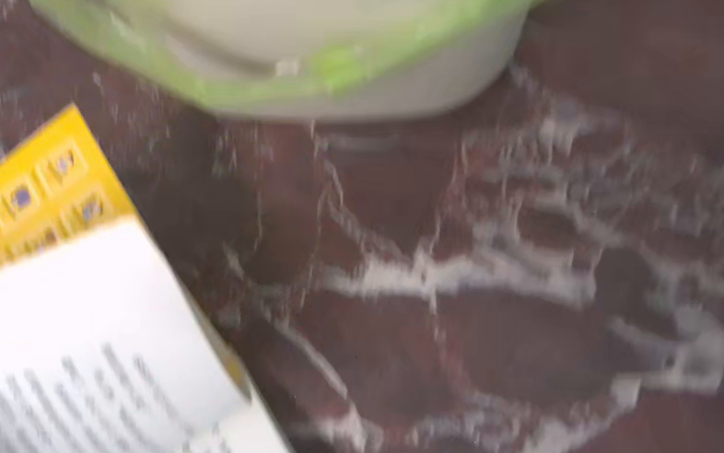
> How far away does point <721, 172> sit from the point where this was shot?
323 mm
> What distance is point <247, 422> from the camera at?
278 mm
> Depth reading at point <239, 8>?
226 mm
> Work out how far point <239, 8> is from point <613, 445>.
214 mm
